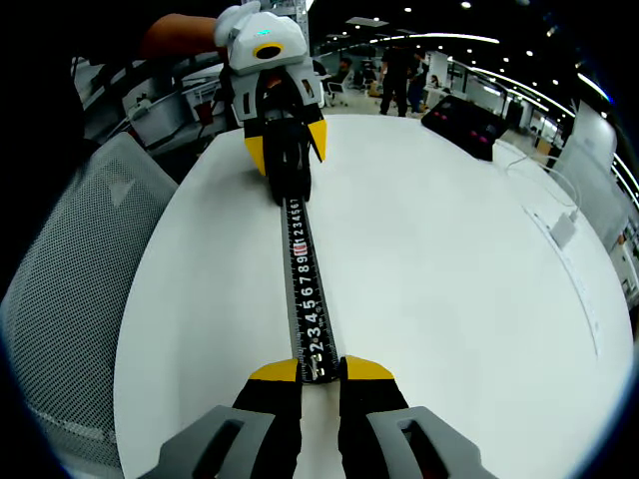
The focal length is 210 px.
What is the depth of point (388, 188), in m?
0.240
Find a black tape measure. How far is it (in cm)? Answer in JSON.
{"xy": [318, 356], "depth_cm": 11.7}
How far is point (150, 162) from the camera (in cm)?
24.9
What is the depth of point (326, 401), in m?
0.109
